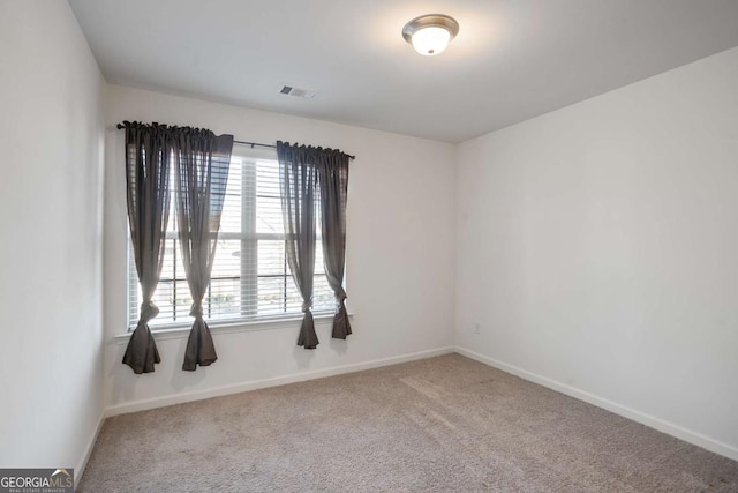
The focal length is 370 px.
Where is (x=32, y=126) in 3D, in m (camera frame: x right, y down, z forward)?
(-1.38, -0.49, 1.51)

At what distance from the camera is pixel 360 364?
3945mm

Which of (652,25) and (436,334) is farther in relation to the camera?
(436,334)

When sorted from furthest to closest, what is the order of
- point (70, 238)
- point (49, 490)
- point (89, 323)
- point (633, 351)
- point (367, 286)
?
point (367, 286) → point (633, 351) → point (89, 323) → point (70, 238) → point (49, 490)

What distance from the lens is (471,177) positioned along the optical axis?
4.36m

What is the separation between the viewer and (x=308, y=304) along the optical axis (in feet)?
11.7

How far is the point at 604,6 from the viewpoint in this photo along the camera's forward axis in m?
1.92

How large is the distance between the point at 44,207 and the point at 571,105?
12.4ft

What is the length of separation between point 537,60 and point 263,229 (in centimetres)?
259

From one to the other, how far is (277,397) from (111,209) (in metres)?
2.03

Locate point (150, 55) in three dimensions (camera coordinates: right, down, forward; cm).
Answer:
(-145, -127, 246)

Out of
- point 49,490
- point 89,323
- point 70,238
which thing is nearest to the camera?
point 49,490

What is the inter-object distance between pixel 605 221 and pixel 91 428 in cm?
407

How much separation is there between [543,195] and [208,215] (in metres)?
3.08

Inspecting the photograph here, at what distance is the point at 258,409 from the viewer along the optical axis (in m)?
3.00

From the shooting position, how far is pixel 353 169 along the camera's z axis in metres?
3.88

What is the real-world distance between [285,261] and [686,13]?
3283mm

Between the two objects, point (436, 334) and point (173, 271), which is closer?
point (173, 271)

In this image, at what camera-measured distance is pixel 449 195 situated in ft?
14.9

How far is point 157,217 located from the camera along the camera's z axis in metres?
2.94

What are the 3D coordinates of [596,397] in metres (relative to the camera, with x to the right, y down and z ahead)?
(1.90, 1.26, 3.08)

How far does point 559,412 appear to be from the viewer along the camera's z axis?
2947 millimetres

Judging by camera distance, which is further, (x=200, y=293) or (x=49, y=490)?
(x=200, y=293)
